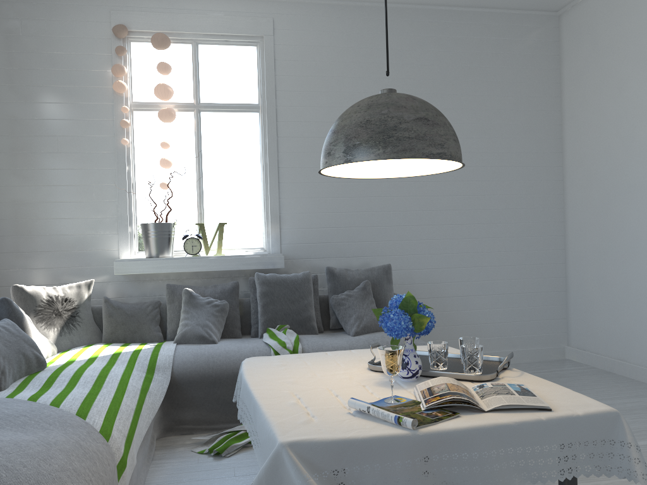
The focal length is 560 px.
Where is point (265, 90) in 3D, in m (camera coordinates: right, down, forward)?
(-0.55, -1.55, 5.37)

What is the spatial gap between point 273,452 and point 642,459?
1.13 m

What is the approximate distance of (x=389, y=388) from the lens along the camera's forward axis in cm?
222

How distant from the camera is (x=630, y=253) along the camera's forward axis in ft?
16.5

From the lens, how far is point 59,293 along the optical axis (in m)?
4.49

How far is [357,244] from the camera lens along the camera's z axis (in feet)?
18.2

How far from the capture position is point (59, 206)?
5030 millimetres

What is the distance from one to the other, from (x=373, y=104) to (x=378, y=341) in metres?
2.60

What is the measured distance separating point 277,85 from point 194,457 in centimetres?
348

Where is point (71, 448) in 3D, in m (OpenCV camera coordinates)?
(-1.01, 0.78, 2.24)

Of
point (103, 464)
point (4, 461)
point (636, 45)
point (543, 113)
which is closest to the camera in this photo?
point (4, 461)

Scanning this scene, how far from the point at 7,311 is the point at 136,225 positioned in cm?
178

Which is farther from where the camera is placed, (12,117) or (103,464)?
(12,117)

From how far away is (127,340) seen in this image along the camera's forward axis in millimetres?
4618

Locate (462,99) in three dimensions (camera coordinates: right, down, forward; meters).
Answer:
(1.43, -1.58, 5.76)

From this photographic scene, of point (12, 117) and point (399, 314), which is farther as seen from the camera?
point (12, 117)

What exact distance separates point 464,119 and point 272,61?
2.03 metres

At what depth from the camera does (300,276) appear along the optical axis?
16.1 feet

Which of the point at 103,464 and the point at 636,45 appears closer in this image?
the point at 103,464

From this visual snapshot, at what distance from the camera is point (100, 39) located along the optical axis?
200 inches

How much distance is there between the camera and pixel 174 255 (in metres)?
5.24

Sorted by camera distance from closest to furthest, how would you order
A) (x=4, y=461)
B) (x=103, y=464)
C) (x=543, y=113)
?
(x=4, y=461) < (x=103, y=464) < (x=543, y=113)

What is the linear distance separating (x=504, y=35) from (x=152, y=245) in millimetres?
4147
